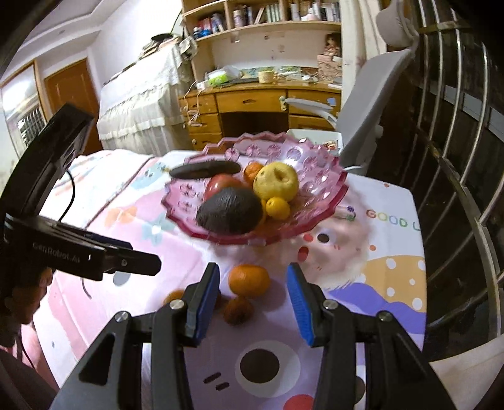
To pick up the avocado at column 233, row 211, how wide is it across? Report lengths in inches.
2.0 in

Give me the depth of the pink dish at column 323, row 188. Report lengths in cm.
26.8 cm

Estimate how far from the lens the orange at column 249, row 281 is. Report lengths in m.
0.189 m

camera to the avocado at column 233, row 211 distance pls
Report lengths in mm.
189 mm

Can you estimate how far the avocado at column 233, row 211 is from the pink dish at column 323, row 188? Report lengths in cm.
14.9 cm

